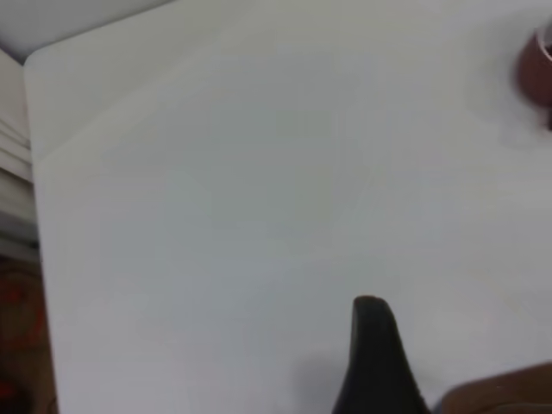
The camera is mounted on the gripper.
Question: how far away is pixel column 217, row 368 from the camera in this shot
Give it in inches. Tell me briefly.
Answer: Estimated at 23.8 inches.

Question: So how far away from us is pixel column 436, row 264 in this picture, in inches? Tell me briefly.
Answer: 23.1 inches, roughly.

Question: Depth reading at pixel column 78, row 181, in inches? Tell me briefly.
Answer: Estimated at 27.2 inches.

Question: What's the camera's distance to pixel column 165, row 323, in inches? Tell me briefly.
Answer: Looks like 24.7 inches.

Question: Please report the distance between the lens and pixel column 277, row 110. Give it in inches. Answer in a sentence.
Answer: It's 26.1 inches away.

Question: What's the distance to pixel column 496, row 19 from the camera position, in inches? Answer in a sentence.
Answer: That's 25.1 inches.

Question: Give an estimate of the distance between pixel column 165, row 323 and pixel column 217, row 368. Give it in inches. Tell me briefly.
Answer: roughly 3.3 inches

